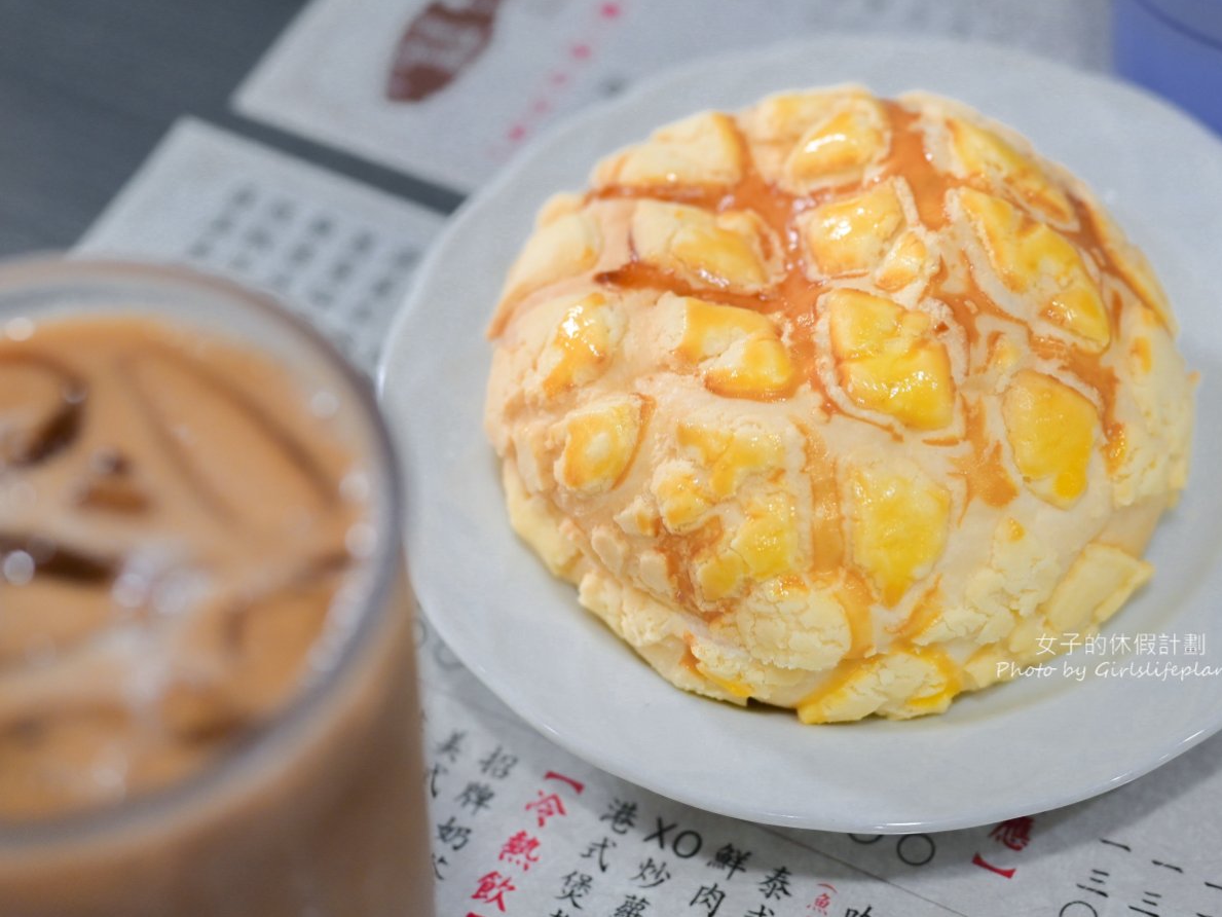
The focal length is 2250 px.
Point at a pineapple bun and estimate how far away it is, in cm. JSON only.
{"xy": [841, 401], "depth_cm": 34.2}
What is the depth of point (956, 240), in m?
0.35
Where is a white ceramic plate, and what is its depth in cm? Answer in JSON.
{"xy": [1015, 732], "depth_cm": 34.6}
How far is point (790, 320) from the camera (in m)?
0.35
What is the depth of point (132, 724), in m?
0.25
